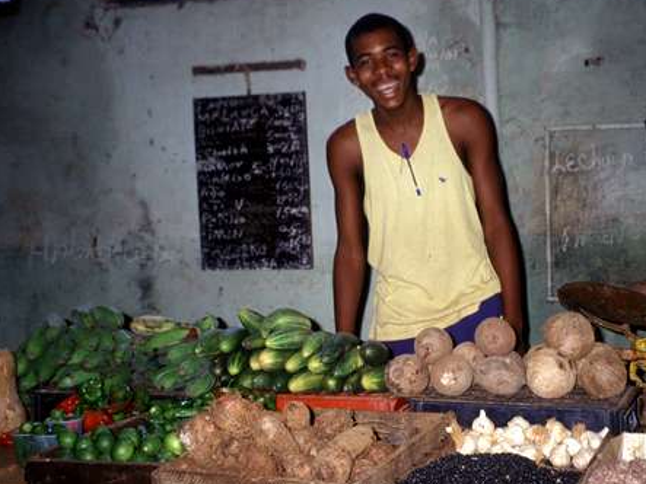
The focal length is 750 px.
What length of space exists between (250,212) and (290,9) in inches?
68.5

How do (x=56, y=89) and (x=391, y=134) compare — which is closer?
(x=391, y=134)

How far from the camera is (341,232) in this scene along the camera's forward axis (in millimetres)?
4262

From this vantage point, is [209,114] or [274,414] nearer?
[274,414]

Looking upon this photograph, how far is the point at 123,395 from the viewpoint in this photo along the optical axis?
3545 mm

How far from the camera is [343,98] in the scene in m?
6.30

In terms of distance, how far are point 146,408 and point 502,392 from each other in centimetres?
161

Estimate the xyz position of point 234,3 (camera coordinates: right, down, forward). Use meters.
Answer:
(-0.76, -2.03, 6.49)

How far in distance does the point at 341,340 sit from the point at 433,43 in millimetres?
3381

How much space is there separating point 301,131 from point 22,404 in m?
3.44

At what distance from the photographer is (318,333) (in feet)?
11.7

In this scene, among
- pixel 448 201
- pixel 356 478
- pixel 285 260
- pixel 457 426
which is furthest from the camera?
pixel 285 260

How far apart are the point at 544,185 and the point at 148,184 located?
348cm

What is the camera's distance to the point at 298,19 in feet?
20.8

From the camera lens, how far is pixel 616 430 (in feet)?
8.94

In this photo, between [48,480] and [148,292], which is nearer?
[48,480]

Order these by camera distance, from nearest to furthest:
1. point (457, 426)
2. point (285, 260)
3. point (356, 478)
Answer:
point (356, 478), point (457, 426), point (285, 260)

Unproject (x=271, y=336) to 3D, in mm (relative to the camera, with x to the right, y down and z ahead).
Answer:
(-235, 435, 3505)

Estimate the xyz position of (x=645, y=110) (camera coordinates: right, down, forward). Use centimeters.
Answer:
(246, -101, 565)

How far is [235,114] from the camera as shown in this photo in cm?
657

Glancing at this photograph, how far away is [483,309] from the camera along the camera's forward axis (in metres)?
3.93

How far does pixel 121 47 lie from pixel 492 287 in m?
4.42

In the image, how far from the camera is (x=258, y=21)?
644cm
